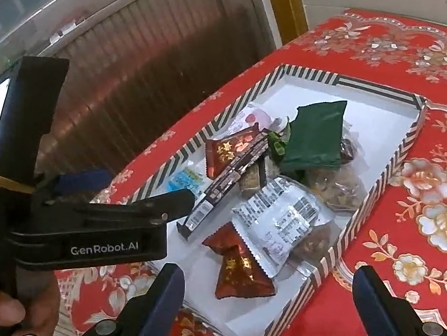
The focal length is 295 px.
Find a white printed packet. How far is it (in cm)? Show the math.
Position in the image: (278, 217)
Endpoints: (251, 246), (304, 190)
Apparent size = sqrt((304 - 251)**2 + (246 - 190)**2) = 77 px
True size ~ 6.2 cm
Distance = focal length * true size / apparent size = 295 * 6.2 / 77 = 23.8 cm
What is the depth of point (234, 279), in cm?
24.2
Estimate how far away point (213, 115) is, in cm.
43.6
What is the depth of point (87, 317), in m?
0.274
